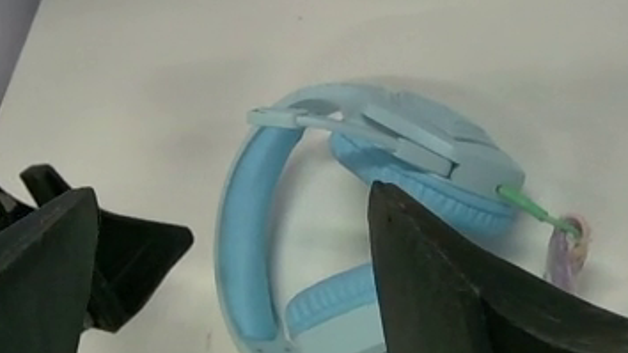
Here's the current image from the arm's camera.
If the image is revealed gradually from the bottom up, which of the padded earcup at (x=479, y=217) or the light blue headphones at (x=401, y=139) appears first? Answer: The padded earcup.
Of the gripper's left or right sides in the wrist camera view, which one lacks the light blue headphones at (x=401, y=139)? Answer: Left.
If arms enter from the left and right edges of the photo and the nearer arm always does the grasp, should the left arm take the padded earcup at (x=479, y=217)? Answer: No.
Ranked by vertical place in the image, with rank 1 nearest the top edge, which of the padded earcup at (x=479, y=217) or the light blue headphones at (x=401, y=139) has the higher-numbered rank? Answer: The padded earcup.
